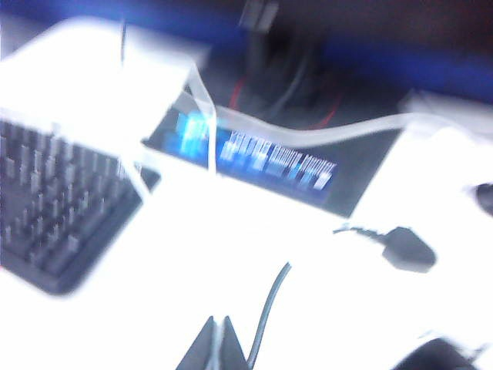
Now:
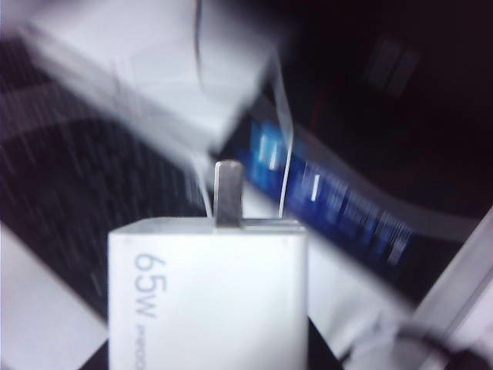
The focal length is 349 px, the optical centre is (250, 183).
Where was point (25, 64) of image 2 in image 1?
out of view
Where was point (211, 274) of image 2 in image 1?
out of view
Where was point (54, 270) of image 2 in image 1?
out of view
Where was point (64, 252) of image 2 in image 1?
out of view
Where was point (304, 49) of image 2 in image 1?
[215, 51]
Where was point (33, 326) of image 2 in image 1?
out of view
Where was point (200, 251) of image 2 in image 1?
out of view
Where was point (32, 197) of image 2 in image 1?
out of view
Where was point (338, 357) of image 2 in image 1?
on the gripper
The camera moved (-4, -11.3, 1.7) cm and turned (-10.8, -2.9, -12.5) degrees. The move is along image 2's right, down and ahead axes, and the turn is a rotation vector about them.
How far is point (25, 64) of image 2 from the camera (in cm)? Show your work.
Same point in image 1: out of view, so can't triangulate
Depth ≈ 43.2 cm
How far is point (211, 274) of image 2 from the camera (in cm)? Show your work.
Same point in image 1: out of view, so can't triangulate
Depth ≈ 8.6 cm
